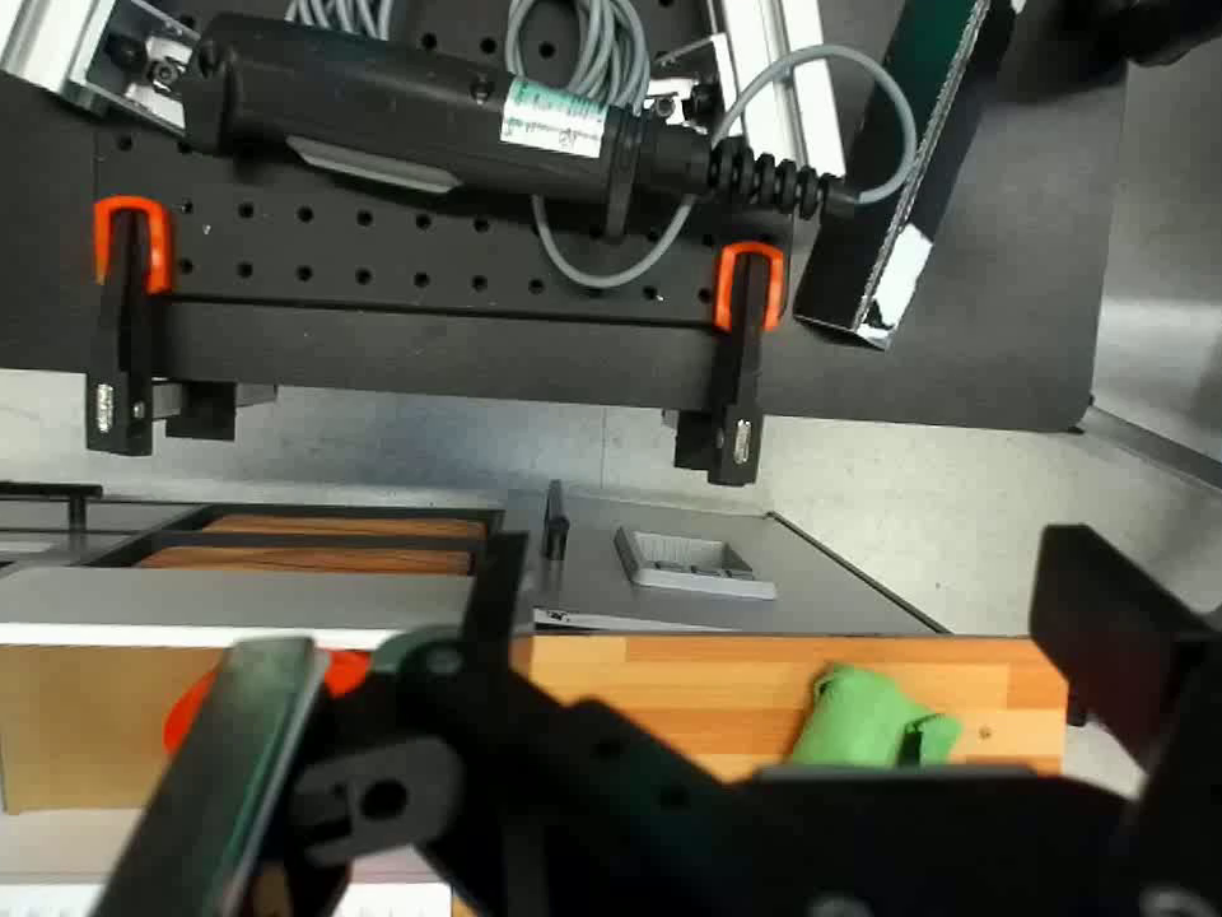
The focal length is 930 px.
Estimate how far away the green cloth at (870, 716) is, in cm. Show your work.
Real span ≈ 9.5 cm
Edge pixels: (810, 714), (952, 719)
Span in the image = √((952 − 810)² + (719 − 714)²) = 142 px
Distance = focal length × real span ÷ span in the image = 930 × 9.5 ÷ 142 = 62.2 cm
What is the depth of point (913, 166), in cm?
42.8
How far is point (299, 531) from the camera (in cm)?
103.9
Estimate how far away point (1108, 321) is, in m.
1.196
